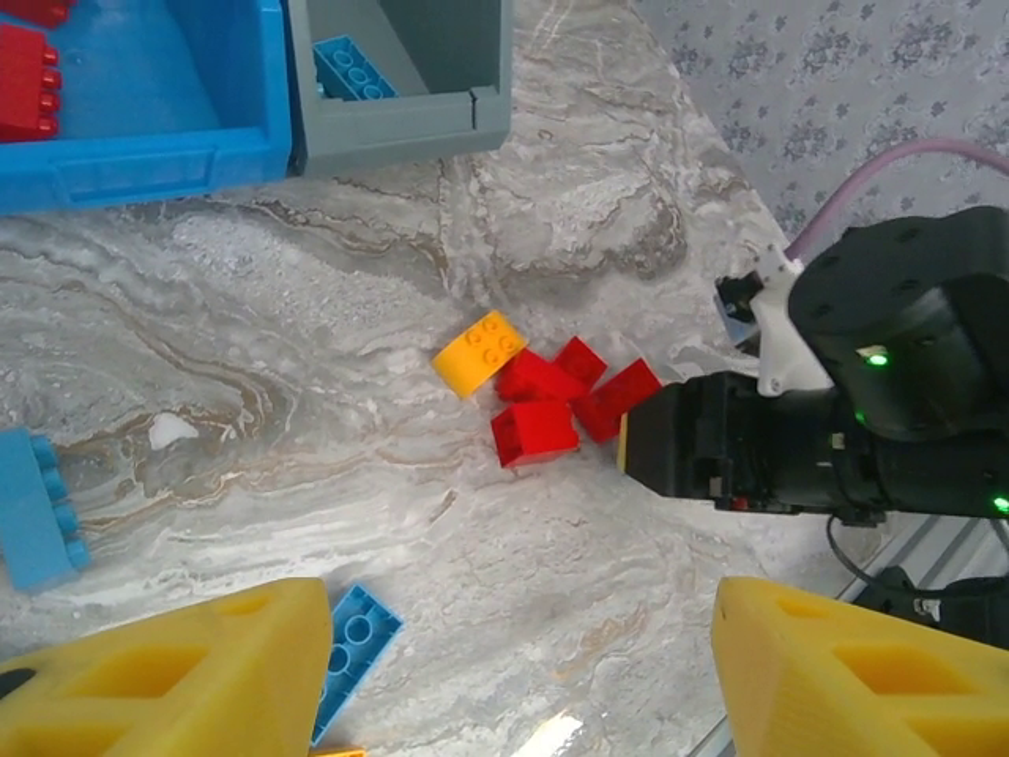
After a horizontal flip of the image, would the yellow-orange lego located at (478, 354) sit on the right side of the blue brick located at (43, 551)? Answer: no
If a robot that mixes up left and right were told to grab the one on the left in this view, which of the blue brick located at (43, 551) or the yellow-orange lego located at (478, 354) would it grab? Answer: the yellow-orange lego
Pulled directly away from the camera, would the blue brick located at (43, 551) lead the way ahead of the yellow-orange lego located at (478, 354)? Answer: no
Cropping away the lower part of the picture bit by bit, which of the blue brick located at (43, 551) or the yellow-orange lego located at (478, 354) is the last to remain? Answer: the yellow-orange lego
